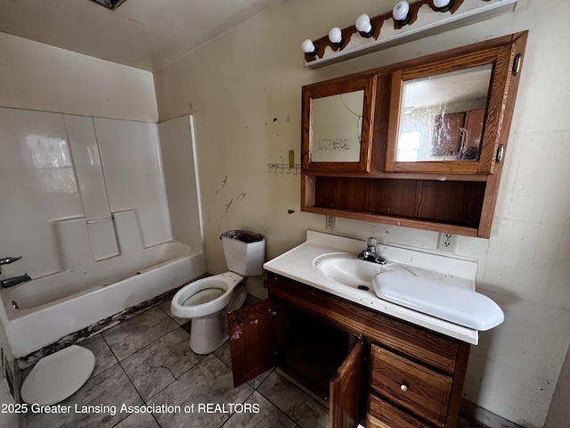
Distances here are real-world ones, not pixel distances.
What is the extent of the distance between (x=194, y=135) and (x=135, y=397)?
6.52ft

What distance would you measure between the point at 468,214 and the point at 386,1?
1.04 metres

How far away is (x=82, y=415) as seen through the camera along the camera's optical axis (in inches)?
48.6

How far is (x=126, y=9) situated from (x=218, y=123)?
822mm

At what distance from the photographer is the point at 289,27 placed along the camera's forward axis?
4.47 ft

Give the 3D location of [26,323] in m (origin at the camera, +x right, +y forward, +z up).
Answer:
(-1.72, 1.50, -0.73)

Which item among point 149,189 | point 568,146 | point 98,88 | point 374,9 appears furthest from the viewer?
point 149,189

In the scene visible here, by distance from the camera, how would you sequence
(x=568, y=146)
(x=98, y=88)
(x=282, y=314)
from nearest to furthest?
(x=568, y=146)
(x=282, y=314)
(x=98, y=88)

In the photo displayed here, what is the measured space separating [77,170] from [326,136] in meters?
2.26

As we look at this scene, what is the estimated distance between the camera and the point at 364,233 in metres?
1.29

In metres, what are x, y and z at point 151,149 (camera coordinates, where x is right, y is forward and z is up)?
(-1.46, 2.48, 0.71)

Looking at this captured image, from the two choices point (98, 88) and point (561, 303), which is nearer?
point (561, 303)

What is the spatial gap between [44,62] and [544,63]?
10.1 feet

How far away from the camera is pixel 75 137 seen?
2004mm

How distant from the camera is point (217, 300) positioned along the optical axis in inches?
61.6

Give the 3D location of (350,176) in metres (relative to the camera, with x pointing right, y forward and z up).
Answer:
(0.33, 1.15, 0.19)

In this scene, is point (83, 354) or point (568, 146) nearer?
point (568, 146)

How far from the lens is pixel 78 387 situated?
138 centimetres

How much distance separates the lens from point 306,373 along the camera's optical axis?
4.52 ft

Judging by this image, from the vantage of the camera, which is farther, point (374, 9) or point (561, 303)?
point (374, 9)

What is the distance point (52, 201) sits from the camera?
1928mm

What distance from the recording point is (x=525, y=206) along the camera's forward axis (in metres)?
0.90

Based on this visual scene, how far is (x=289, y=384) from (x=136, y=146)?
256 cm
